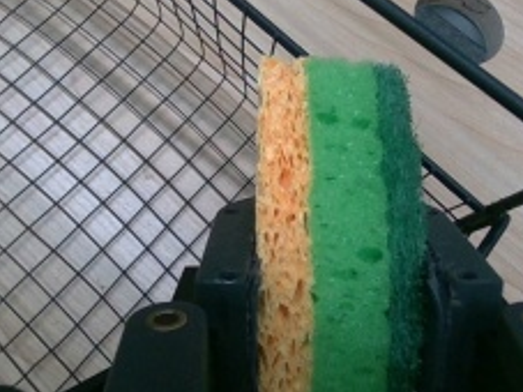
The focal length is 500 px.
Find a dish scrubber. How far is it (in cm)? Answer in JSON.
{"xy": [337, 194], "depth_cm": 8.0}
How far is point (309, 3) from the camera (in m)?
0.247
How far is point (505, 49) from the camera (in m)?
0.257
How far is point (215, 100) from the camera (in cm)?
22.2
